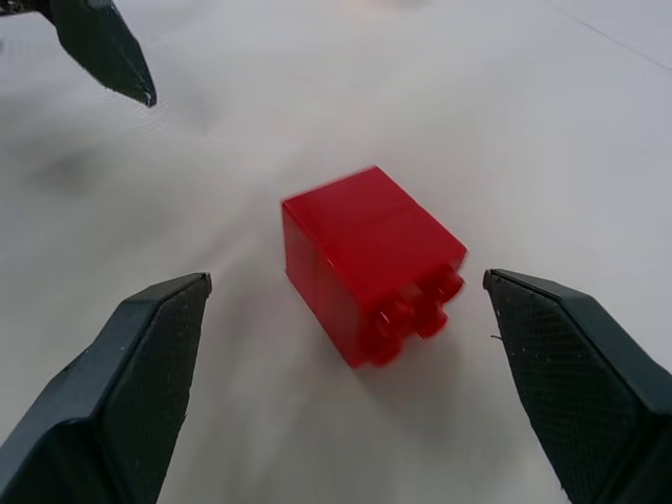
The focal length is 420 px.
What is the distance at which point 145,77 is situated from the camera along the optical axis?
0.466 ft

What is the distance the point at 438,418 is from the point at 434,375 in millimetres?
12

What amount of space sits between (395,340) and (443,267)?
2.4cm

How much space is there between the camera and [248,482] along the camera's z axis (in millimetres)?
95

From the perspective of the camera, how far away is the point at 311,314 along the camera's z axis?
0.128m

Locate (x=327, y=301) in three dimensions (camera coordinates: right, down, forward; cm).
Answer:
(-0.1, 1.4, 11.3)

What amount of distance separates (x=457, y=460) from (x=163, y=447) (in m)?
0.068

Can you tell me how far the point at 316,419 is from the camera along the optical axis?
0.351 ft

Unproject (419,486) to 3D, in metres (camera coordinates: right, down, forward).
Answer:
(0.021, 0.055, 0.096)

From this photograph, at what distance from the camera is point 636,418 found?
0.188ft

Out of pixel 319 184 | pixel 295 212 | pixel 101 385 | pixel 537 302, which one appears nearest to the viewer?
pixel 101 385

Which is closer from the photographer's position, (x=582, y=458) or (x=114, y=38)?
(x=582, y=458)

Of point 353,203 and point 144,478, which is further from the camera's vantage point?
point 353,203

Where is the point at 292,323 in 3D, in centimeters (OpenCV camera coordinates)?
(-1.1, 2.2, 12.5)

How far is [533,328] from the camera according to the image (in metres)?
0.082

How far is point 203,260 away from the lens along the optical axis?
13.5 centimetres

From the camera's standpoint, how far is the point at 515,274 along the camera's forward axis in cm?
9.9

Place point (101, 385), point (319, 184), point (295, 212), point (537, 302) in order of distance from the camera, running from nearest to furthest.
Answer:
point (101, 385)
point (537, 302)
point (295, 212)
point (319, 184)

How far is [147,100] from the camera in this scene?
144mm

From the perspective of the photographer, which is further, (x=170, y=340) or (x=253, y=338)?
(x=253, y=338)

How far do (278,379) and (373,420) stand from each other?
2.7cm
